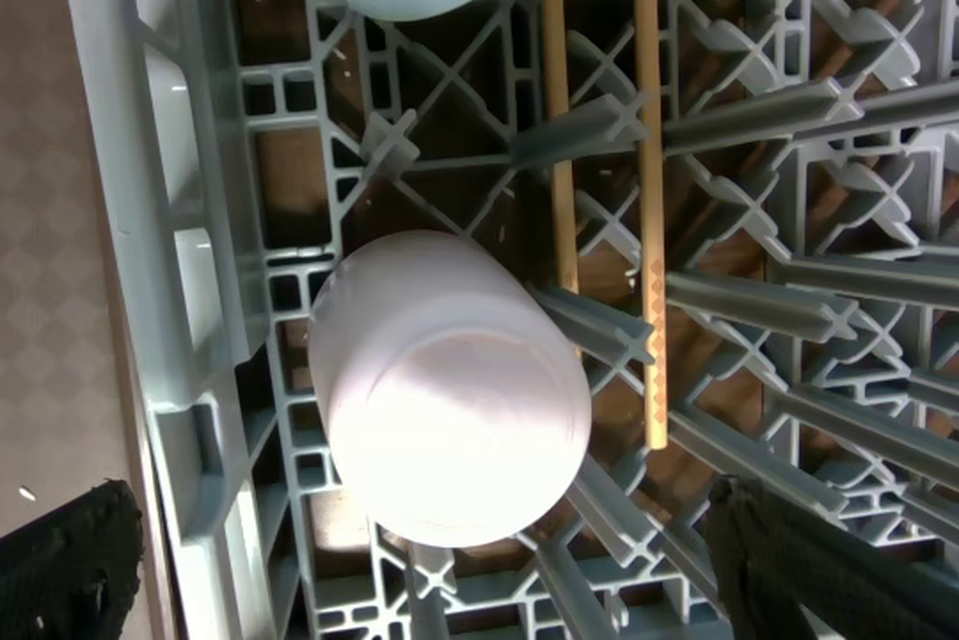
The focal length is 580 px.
Question: Is my end effector aligned on the white cup seen at (x=448, y=376) inside 3.5 cm?
Answer: yes

Question: Moving forward 4 cm along where it's aimed, does the hand stay short of the white cup seen at (x=448, y=376)?
Answer: no

